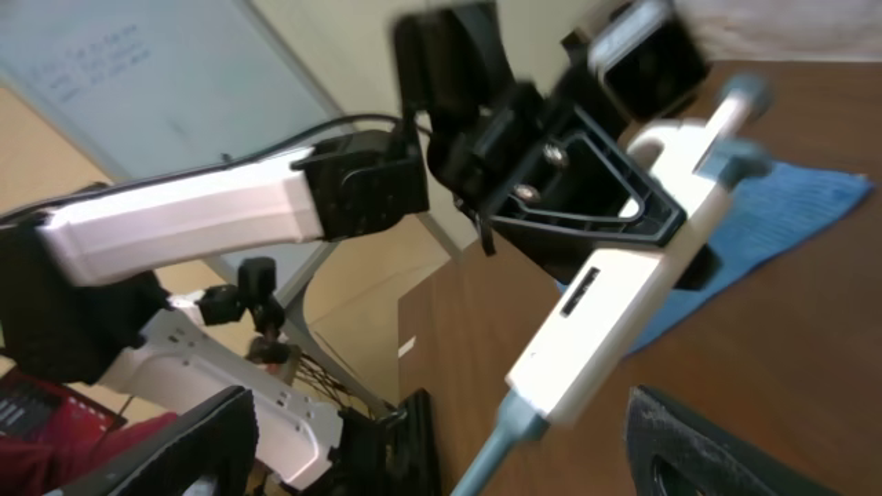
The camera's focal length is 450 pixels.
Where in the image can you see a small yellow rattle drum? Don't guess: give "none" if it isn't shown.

none

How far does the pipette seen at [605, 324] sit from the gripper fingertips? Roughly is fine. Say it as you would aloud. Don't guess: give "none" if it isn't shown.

Four inches

